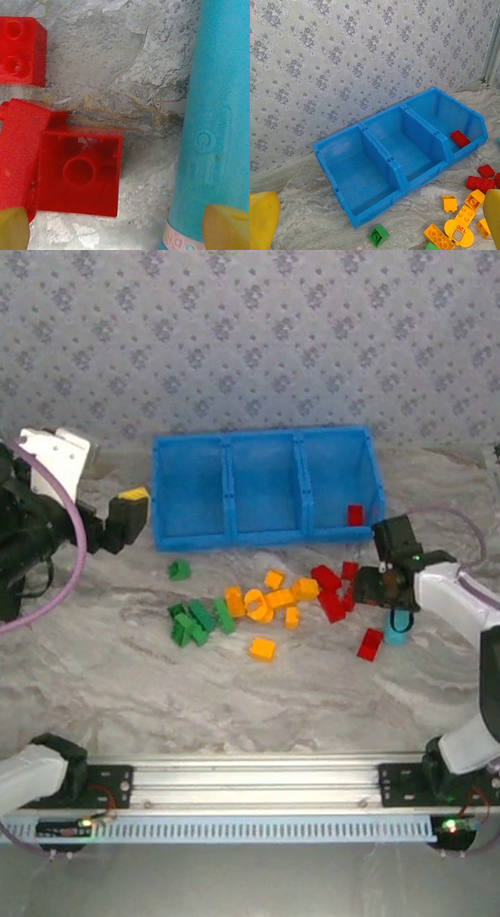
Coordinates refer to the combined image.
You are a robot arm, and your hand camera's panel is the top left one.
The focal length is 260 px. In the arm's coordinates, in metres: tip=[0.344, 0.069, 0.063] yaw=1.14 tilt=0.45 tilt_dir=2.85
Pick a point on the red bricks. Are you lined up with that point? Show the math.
Red bricks: at (8, 49)
Spot straight below the gripper: (118, 207)
Offset right in the image ≈ -0.051 m
Offset up in the image ≈ 0.071 m
Image right, in the arm's axes = (cos(yaw), sin(yaw)) = (cos(1.14), sin(1.14)) = (0.418, 0.909)
Image up, in the arm's axes = (-sin(yaw), cos(yaw)) = (-0.909, 0.418)
Move = offset right × image right + offset up × image up = -0.051 × (0.418, 0.909) + 0.071 × (-0.909, 0.418) = (-0.086, -0.017) m
New position = tip + move = (0.344, 0.069) + (-0.086, -0.017) = (0.258, 0.052) m
Length of the move = √((-0.086)² + (-0.017)²) = 0.088 m
Lined up (within 0.02 m)? 0.088 ≥ 0.02, so no
